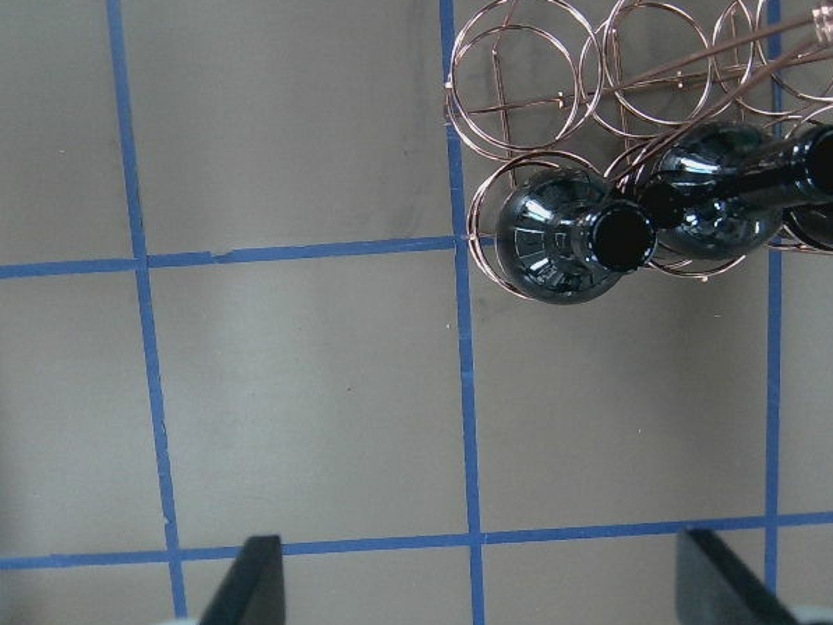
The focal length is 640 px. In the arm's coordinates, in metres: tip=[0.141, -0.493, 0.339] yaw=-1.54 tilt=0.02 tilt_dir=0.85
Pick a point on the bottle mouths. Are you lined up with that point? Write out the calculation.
Bottle mouths: pixel (620, 235)
Where the gripper would land: (452, 348)
Gap right in the image ≈ 0.057 m
Gap up in the image ≈ 0.078 m
Image right, in the arm's axes = (cos(yaw), sin(yaw)) = (cos(-1.54), sin(-1.54)) = (0.031, -1.000)
Image up, in the arm's axes = (-sin(yaw), cos(yaw)) = (1.000, 0.031)
Move = gap right * image right + gap up * image up = 0.057 * (0.031, -1.000) + 0.078 * (1.000, 0.031) = (0.080, -0.055) m
Goal = tip + move = (0.141, -0.493) + (0.080, -0.055) = (0.221, -0.548) m
Distance to move = sqrt(0.080^2 + (-0.055)^2) = 0.097 m
Lined up (within 0.02 m)? 0.097 >= 0.02, so no
